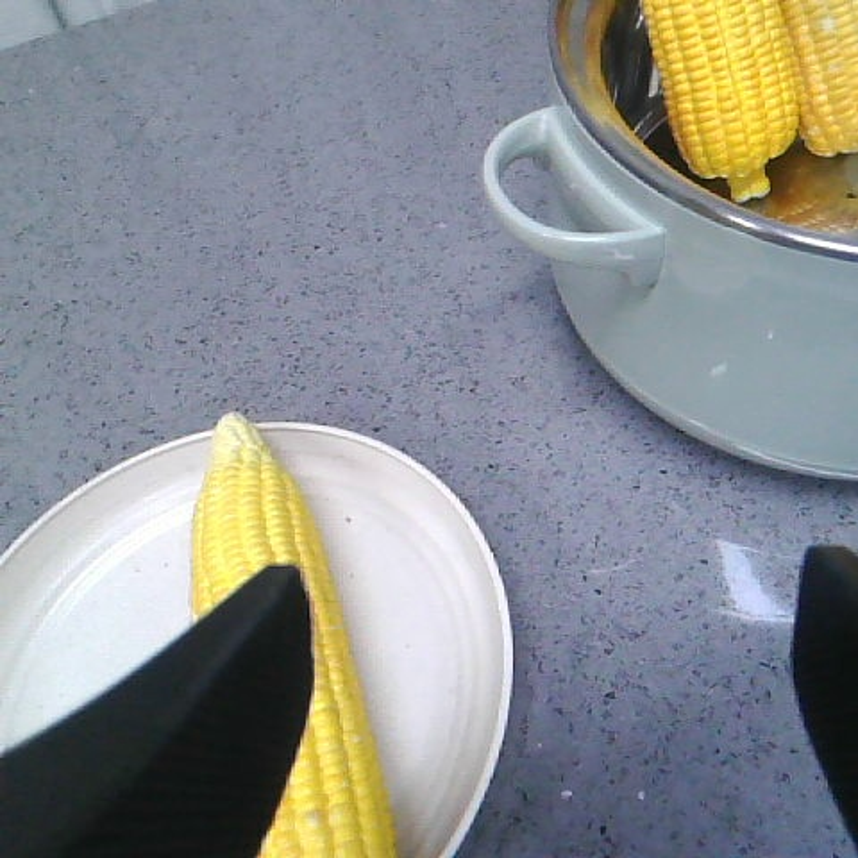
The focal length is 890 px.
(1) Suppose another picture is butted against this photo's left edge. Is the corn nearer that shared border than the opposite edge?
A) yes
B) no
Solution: B
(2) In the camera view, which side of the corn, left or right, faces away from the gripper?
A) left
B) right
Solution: B
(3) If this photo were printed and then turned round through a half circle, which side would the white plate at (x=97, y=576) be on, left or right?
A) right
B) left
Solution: A
